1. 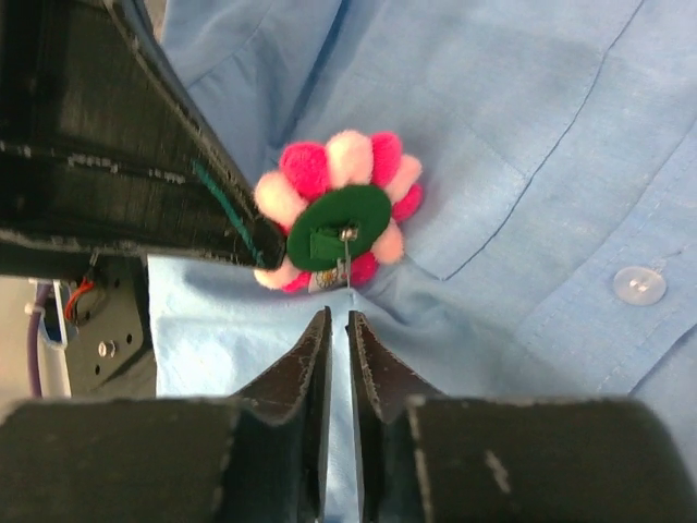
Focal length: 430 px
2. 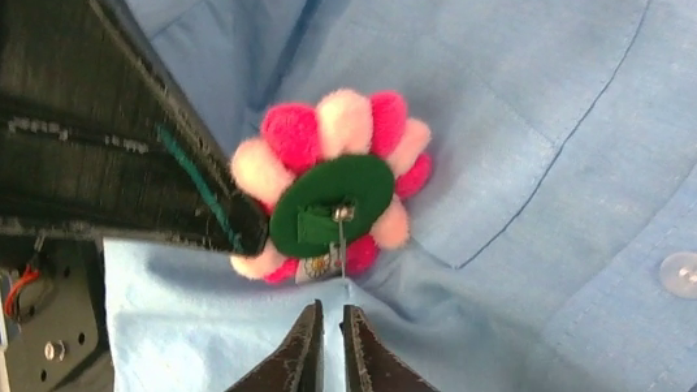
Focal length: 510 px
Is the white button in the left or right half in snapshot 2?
right
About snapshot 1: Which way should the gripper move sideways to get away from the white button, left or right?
left
